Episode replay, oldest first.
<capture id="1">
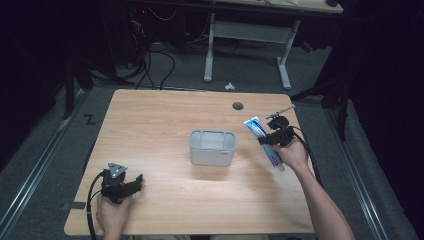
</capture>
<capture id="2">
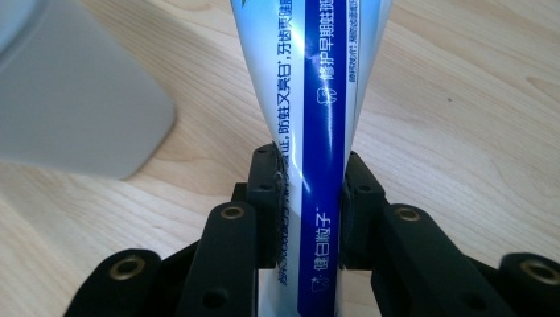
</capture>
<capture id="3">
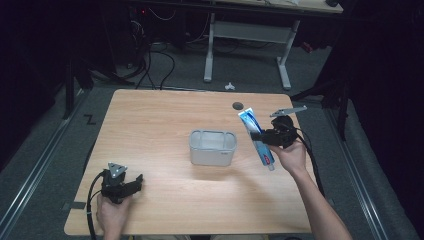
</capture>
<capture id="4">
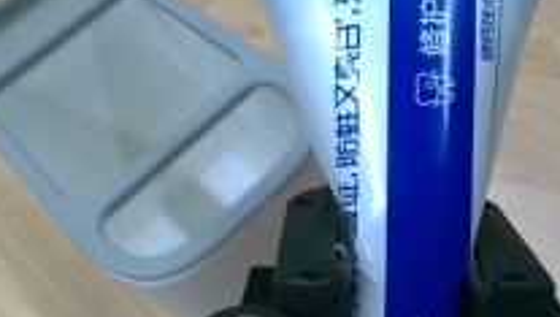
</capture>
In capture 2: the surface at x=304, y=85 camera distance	80mm.
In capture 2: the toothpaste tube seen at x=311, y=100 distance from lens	81mm.
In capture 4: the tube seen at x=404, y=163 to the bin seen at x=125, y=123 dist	139mm.
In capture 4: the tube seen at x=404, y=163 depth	81mm.
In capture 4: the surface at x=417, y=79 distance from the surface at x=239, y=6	310mm.
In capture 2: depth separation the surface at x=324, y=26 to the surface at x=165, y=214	111mm.
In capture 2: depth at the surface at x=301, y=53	79mm.
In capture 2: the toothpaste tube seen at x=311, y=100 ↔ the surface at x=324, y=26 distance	20mm.
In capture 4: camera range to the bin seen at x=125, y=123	201mm.
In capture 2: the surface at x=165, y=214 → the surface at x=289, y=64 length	147mm.
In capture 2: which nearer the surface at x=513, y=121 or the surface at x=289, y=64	The surface at x=289, y=64.
